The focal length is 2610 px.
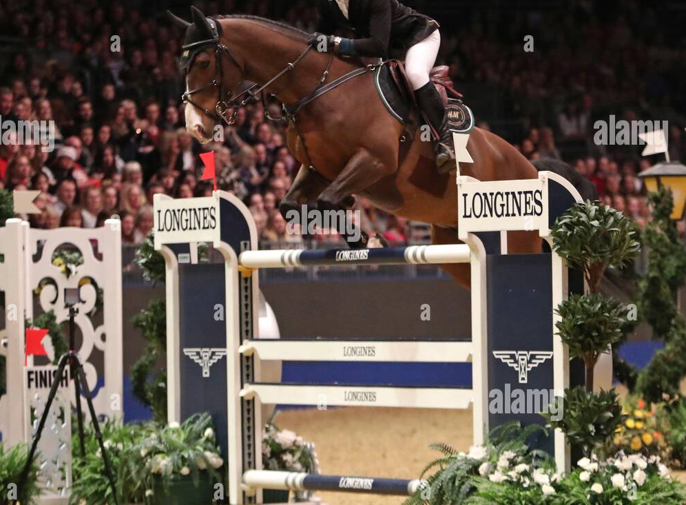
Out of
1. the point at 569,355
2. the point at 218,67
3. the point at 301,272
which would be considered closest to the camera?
the point at 569,355

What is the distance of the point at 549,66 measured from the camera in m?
36.8

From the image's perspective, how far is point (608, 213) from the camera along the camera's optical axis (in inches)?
396

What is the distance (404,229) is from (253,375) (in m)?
14.0

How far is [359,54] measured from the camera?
1285 cm

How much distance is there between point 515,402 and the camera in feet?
34.6

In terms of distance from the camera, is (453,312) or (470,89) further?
(470,89)

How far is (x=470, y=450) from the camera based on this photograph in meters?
10.6

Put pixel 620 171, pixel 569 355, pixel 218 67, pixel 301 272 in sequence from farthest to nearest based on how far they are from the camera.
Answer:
pixel 620 171, pixel 301 272, pixel 218 67, pixel 569 355

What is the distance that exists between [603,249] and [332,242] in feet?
46.9

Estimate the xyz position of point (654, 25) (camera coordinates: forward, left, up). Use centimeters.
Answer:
(4035, -481, 349)

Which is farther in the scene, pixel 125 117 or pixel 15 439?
pixel 125 117

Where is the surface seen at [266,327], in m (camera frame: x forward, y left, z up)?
(12.87, 0.37, -0.37)

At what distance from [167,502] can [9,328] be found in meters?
2.07

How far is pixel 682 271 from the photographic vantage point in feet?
55.6

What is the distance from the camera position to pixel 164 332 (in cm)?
1377

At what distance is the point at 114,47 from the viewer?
2558 centimetres

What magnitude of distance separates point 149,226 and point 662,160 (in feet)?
48.4

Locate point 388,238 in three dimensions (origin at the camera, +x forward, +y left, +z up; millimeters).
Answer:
(24364, -427, 135)

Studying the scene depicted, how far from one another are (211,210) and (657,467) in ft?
11.0

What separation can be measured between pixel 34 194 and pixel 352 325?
29.3 feet

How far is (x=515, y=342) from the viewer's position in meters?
10.6

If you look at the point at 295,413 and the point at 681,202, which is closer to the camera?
the point at 681,202
